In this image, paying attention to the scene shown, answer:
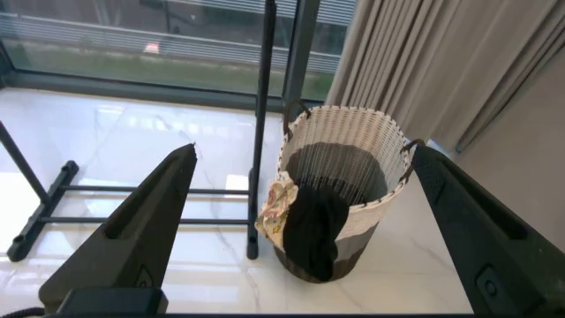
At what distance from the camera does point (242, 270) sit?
0.94 metres

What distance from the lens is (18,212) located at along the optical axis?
0.95 meters

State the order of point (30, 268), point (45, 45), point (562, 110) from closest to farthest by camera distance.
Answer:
1. point (30, 268)
2. point (562, 110)
3. point (45, 45)

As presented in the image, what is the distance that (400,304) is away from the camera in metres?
0.94

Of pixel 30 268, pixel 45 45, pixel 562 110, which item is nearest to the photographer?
pixel 30 268

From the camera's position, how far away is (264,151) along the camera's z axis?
1.38 metres

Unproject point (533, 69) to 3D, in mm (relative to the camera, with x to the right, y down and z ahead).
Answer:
(1140, -407, 1263)

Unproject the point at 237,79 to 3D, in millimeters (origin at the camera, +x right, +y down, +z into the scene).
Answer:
(-240, -443, 1571)

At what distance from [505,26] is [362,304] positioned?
50.84 inches

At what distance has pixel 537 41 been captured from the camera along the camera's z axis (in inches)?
47.54

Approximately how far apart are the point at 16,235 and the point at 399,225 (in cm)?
137.3

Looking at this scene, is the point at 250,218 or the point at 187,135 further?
the point at 187,135

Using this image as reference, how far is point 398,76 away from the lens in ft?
4.20

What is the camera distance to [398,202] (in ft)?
4.19

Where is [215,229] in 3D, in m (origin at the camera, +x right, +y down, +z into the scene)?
(-0.236, 0.253, 1.038)

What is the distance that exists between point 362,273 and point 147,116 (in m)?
1.22

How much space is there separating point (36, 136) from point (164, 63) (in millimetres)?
664

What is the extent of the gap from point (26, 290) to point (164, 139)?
73.1 cm

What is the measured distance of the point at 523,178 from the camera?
1.19 meters

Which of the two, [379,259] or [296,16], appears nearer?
[379,259]

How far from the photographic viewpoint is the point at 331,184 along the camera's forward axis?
3.637ft

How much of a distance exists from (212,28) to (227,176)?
0.74m

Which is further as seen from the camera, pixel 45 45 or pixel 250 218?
pixel 45 45
